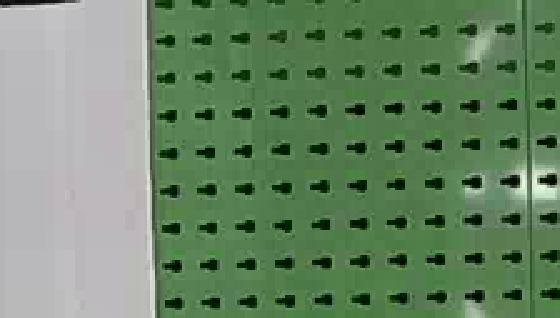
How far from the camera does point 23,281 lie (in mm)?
680

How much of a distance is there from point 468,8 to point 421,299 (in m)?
0.39

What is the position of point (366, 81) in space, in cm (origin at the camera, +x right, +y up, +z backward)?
(11.7, 10.3, -72.1)

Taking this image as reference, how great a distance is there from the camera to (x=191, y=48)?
0.75 m

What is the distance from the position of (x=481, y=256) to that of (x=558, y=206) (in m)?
0.12

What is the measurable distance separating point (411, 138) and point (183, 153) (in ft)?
1.00

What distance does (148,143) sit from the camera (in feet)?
2.45

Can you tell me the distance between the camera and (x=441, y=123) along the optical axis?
0.70 meters

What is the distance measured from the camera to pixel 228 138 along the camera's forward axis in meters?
0.74

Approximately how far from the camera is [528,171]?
686 mm

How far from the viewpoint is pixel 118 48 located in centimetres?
75.5

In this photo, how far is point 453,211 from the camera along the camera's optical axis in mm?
694

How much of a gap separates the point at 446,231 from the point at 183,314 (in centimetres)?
36.8

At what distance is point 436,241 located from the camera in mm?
694

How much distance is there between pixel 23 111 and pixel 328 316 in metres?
0.47

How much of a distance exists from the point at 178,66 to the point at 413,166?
1.124 feet

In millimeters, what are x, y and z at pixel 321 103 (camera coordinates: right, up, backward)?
(57, 73, -725)

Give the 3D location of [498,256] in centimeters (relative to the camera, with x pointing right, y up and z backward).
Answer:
(29.0, -12.9, -68.1)
